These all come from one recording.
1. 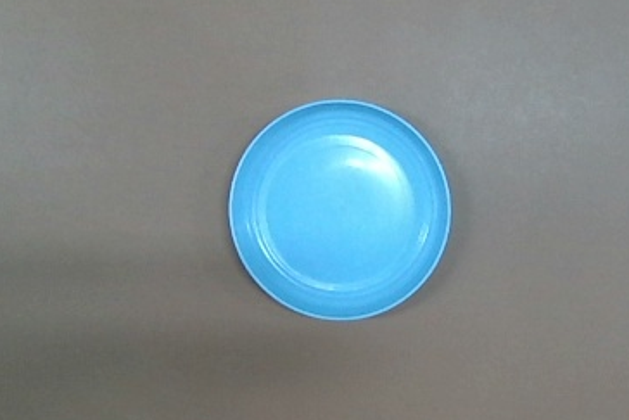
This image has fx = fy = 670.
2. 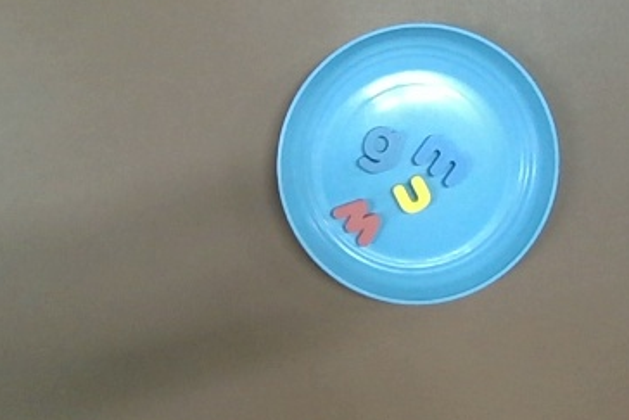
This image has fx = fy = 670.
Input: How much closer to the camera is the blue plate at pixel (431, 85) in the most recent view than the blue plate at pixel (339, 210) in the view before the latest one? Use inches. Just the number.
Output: 5.5
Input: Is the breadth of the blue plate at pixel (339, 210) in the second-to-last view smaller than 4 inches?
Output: Nope
